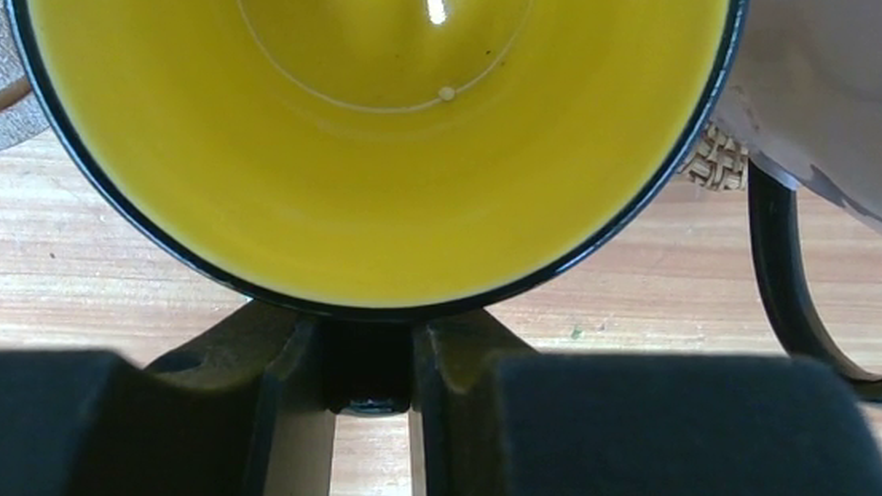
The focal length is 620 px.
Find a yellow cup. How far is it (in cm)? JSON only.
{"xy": [380, 47], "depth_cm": 14.5}
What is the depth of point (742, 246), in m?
0.20
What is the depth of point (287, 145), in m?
0.12
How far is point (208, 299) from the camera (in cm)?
19.3
